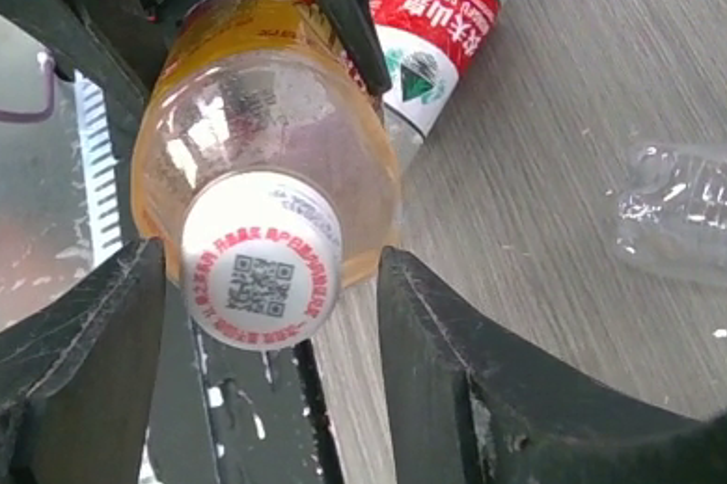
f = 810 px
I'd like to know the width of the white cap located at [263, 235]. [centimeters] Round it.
3 cm.
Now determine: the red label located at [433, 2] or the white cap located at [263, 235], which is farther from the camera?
The red label.
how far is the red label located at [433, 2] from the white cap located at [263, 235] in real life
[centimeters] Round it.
30 cm.
